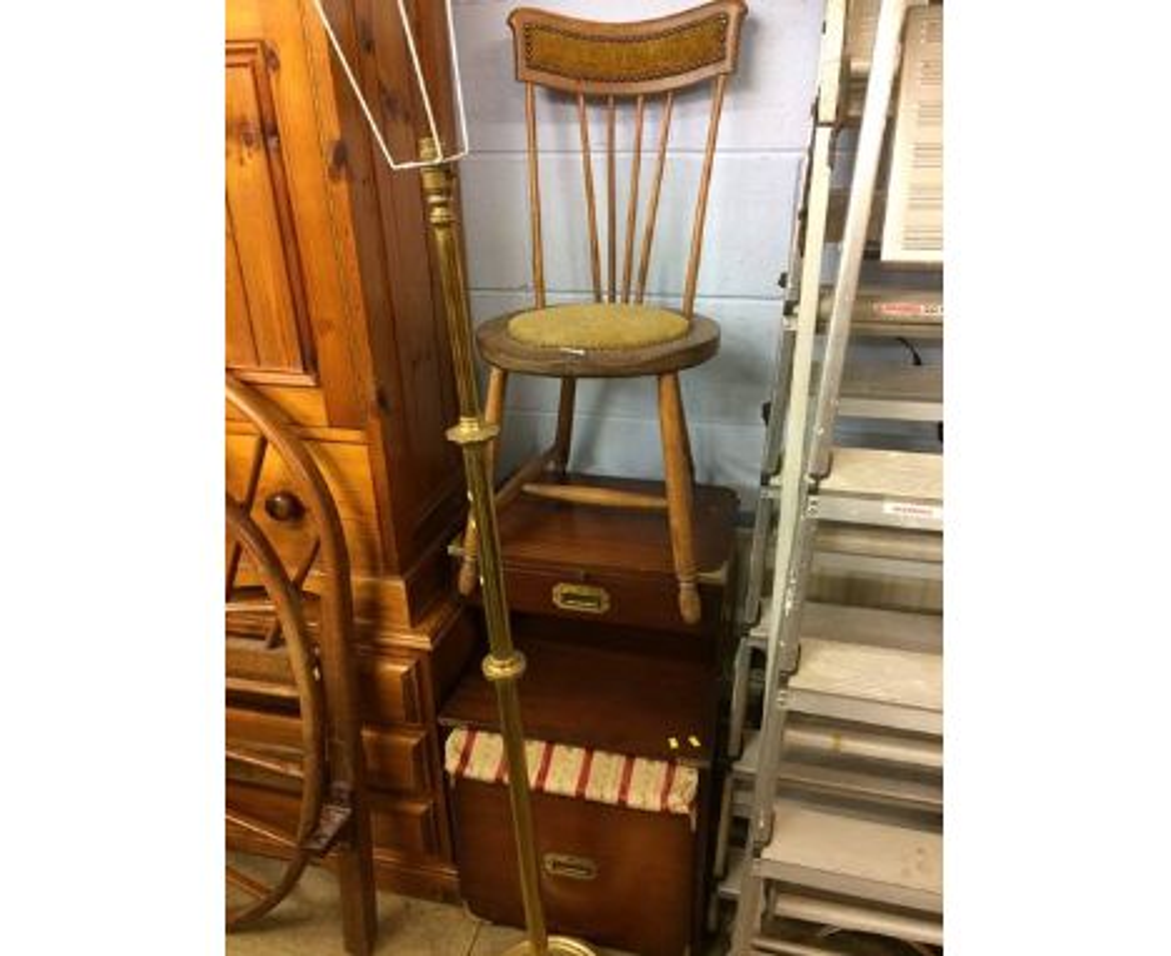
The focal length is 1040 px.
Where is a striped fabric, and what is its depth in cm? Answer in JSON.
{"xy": [579, 772], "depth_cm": 173.9}
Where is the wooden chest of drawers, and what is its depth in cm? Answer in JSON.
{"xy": [611, 559], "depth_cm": 182.2}
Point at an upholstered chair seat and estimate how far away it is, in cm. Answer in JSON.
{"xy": [599, 341], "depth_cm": 162.9}
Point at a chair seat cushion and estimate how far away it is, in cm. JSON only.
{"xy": [596, 326], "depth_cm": 168.4}
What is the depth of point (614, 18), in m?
1.85
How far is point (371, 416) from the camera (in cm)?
171.7
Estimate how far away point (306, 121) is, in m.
1.54
